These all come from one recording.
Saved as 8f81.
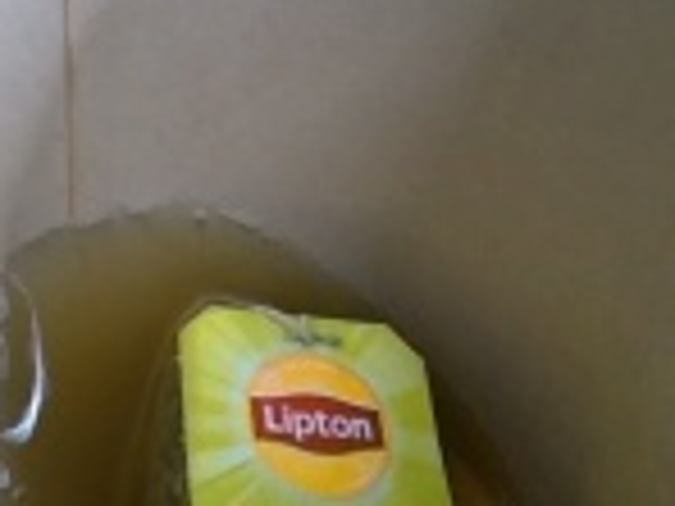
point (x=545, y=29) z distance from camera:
9 centimetres
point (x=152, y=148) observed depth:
11 centimetres
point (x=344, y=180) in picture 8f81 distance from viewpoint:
12 centimetres
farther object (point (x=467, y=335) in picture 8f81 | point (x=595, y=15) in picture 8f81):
Point (x=467, y=335) in picture 8f81
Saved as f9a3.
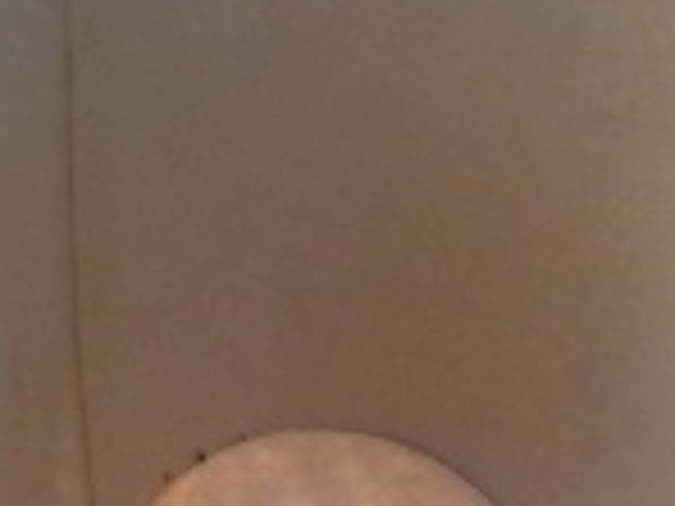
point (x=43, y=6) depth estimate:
8 centimetres
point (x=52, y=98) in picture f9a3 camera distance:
9 centimetres
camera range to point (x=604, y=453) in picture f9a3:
11 centimetres
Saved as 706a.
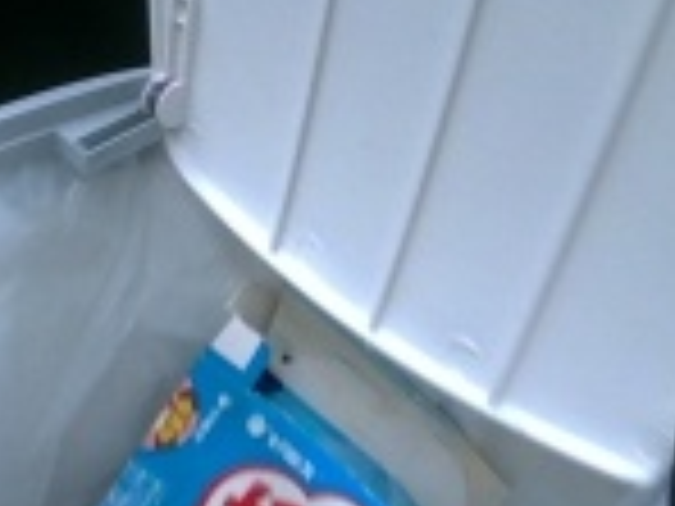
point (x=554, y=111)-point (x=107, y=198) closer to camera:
Point (x=554, y=111)
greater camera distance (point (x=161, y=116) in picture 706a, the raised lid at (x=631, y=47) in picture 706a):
Point (x=161, y=116) in picture 706a
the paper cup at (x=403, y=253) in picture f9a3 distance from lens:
12 centimetres
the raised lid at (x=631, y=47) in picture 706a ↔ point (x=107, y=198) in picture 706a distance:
15 centimetres
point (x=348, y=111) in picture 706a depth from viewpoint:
22 centimetres
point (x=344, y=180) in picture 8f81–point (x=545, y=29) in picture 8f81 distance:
3 centimetres
